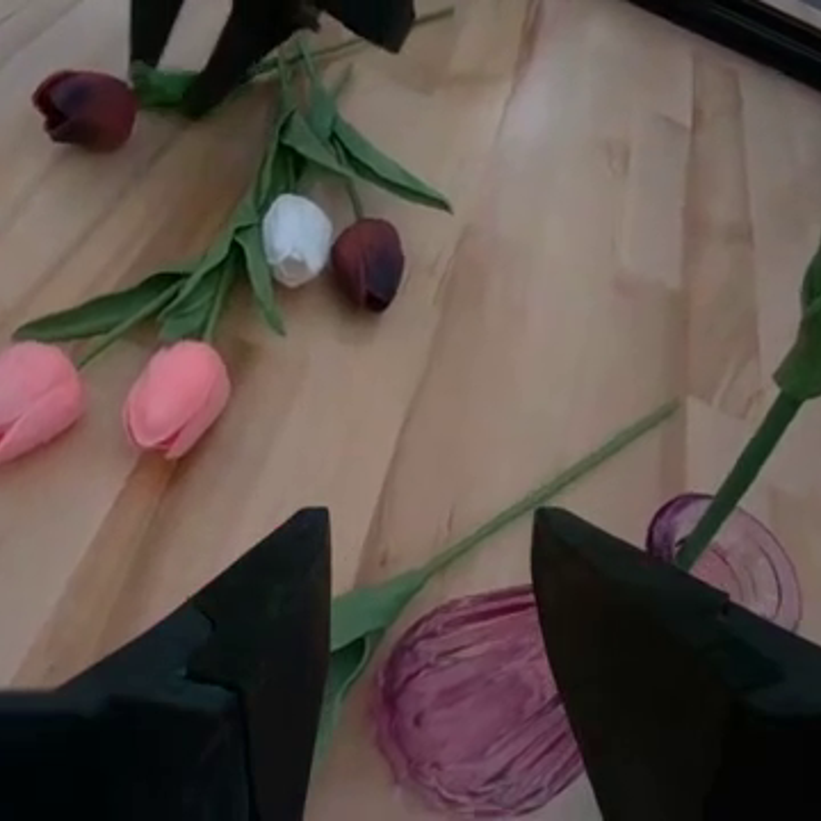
- If I add a logo on one half, which half keeps it off the pink flower at <179, 388>, left or right?
= right
- To lose sight of the pink flower at <179, 388> as quickly as possible by panning, which way should the camera go, right or left?
= right
